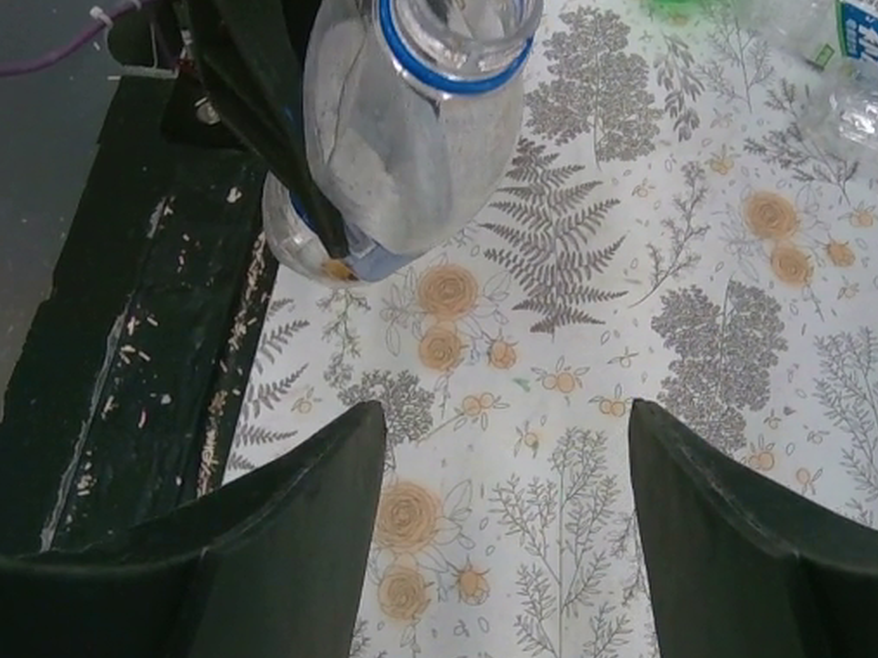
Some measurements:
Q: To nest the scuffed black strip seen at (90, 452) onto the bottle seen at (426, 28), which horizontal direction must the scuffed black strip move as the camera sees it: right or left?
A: Right.
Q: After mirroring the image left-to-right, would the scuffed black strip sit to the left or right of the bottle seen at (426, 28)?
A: Right.
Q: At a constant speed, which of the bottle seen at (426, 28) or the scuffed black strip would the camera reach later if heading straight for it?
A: The scuffed black strip.
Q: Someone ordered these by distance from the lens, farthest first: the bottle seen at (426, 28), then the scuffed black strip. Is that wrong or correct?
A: Wrong.
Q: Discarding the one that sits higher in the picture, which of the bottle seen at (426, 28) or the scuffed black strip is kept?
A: The scuffed black strip.
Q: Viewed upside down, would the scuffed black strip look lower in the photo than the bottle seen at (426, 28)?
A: No.
